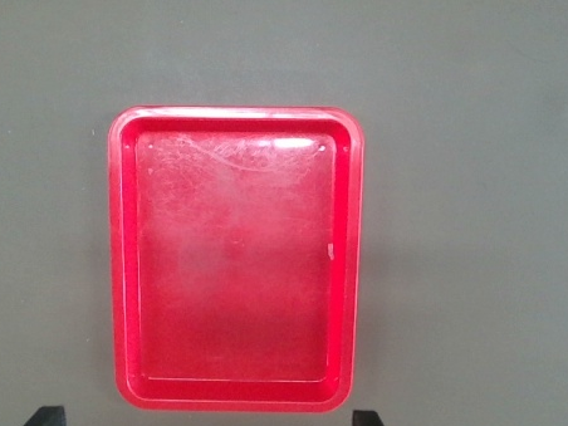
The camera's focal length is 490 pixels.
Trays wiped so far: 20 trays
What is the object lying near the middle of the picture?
A red tray
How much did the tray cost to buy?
The photo can't show what the tray cost.
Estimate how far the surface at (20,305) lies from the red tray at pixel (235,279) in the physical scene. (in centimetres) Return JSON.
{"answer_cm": 25.3}
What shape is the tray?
It is a rectangle with rounded corners.
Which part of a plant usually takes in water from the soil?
The roots usually take in water from the soil.
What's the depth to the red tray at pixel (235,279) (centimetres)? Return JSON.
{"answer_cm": 54.5}
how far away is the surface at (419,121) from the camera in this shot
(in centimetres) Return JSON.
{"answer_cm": 54.2}
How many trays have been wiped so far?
20 trays
